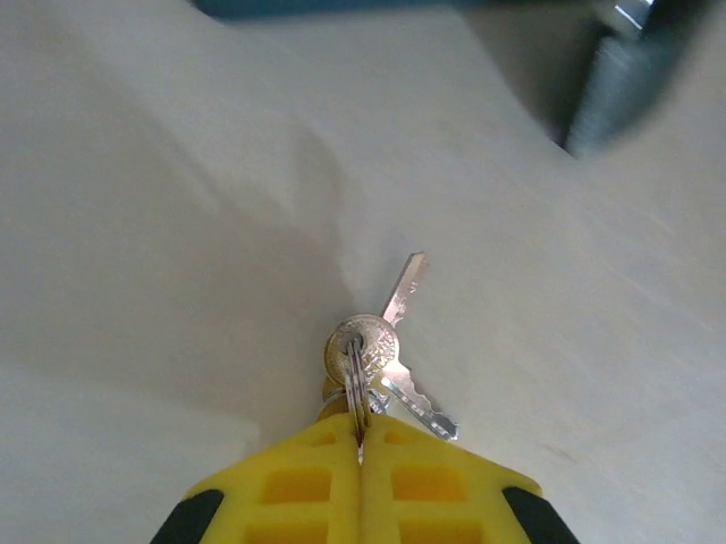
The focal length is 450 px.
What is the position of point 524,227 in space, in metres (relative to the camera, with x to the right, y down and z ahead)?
(0.041, -0.011, 0.108)

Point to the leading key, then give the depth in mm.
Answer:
(407,289), 101 mm

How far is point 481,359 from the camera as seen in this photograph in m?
0.105

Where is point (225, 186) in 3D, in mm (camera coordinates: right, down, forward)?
(-27, -18, 93)

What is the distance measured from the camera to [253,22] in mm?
94

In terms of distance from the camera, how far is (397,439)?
0.080 metres

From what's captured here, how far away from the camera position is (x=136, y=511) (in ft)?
0.289

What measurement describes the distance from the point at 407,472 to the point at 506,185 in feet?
0.229

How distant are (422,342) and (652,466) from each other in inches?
2.85

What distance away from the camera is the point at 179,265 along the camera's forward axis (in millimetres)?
90

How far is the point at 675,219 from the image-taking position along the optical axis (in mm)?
117

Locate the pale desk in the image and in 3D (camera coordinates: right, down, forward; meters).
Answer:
[171, 227], at (-0.038, -0.009, 0.090)

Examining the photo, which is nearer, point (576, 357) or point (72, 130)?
point (72, 130)

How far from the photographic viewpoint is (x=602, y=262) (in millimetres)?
112

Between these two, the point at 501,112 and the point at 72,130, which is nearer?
the point at 72,130

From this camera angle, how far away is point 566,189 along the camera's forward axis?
0.362 ft

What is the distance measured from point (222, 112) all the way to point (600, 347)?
10.6 cm

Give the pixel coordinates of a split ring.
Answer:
[354, 350]

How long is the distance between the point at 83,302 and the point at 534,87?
0.112 metres
